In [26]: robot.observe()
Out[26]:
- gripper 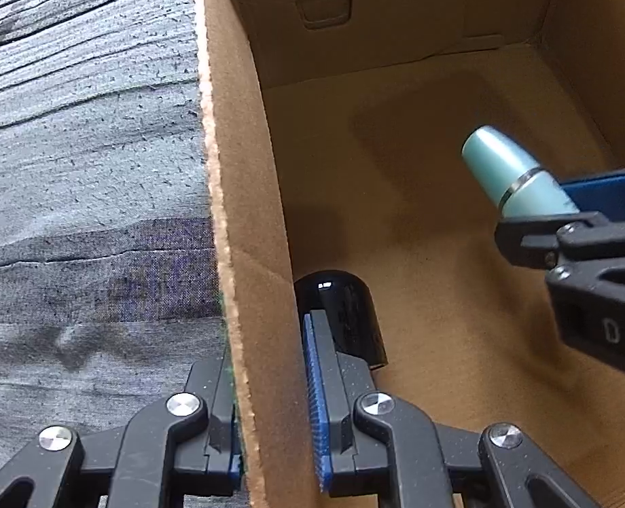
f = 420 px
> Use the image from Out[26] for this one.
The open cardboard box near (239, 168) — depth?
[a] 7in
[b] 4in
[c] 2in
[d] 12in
[b] 4in
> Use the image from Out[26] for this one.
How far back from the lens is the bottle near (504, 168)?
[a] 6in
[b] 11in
[a] 6in
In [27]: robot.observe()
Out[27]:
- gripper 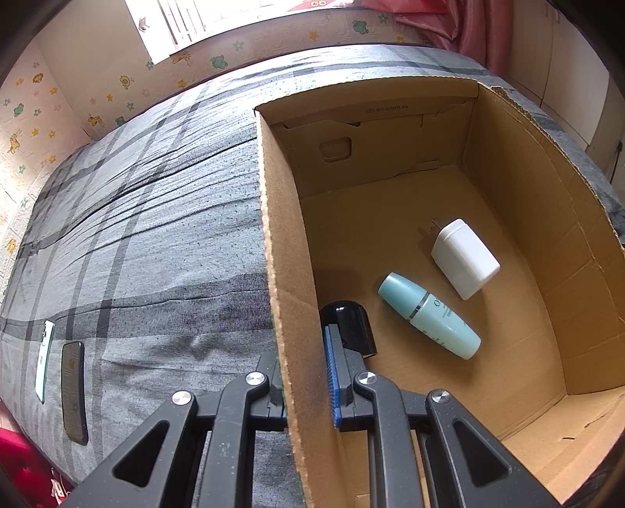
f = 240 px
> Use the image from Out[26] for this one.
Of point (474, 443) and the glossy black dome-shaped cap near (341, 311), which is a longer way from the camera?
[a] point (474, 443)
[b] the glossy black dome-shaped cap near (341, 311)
[b] the glossy black dome-shaped cap near (341, 311)
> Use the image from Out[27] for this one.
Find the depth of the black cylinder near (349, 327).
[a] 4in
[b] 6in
[b] 6in
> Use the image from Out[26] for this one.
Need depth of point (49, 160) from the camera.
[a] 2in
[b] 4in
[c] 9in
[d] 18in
[c] 9in
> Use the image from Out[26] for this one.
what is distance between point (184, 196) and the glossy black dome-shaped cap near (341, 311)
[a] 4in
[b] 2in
[a] 4in
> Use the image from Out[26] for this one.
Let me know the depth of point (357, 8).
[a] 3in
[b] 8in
[b] 8in
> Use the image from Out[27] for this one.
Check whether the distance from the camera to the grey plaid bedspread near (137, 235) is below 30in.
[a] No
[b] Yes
[b] Yes
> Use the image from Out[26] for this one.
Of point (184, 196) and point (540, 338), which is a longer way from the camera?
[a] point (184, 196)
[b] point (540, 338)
[a] point (184, 196)
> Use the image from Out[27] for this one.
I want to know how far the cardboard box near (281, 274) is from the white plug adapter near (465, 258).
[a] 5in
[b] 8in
[a] 5in
